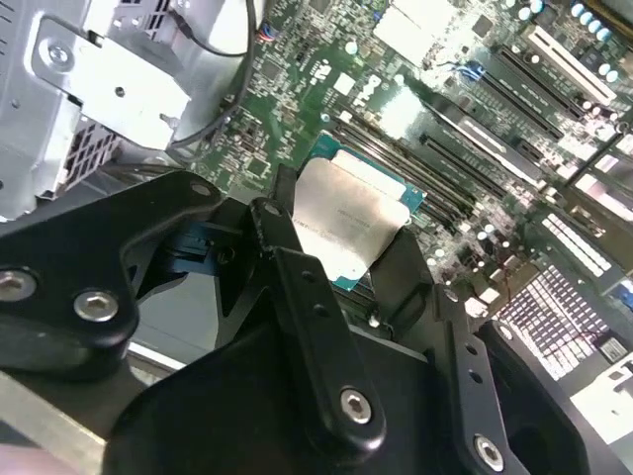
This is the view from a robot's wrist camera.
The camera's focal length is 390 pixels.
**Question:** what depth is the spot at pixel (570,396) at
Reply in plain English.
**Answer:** Roughly 25.9 cm from the viewpoint.

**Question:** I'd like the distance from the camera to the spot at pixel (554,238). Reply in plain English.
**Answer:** The depth is 32.7 cm.

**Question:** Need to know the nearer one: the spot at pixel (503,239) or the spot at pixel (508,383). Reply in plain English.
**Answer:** The spot at pixel (508,383) sits closer.

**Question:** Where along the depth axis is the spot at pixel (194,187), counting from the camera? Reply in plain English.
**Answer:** Roughly 10.4 cm from the viewpoint.

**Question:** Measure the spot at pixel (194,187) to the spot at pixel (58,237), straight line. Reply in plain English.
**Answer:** It comes to 4.0 cm.

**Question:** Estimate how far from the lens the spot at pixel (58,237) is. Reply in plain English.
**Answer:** That's 6.9 cm.

